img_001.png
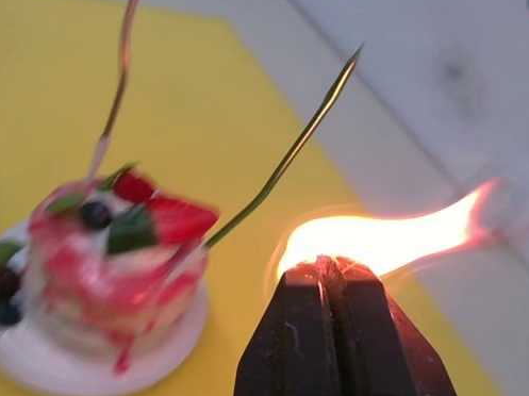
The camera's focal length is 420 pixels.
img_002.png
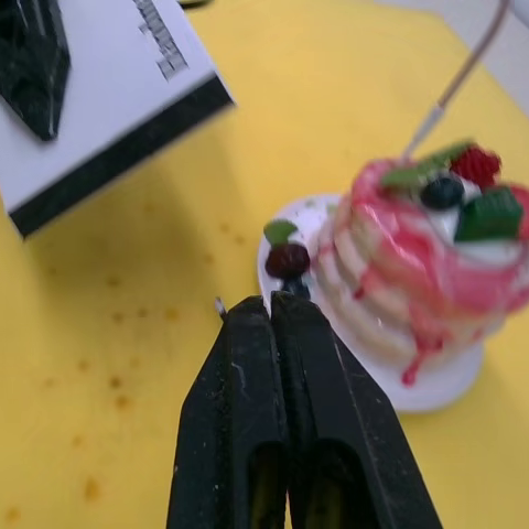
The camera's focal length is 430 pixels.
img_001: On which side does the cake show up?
left
